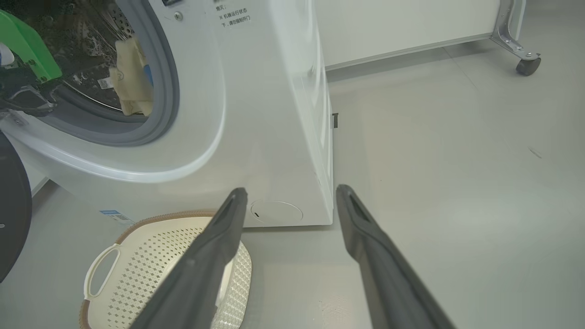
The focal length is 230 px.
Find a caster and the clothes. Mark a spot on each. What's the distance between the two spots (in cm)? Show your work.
Caster: pixel (528, 64), depth ~ 63.6 cm
Clothes: pixel (133, 77), depth ~ 37.6 cm
Offset in the image plane ~ 99.0 cm
Depth offset = 63.6 - 37.6 = 26.0 cm
Straight-line distance = sqrt(offset in the image plane**2 + depth offset**2) = sqrt(99.0**2 + 26.0**2) = 102.4 cm
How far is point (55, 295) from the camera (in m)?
0.589
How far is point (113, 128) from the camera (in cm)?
38.4
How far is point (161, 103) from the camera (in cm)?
31.1
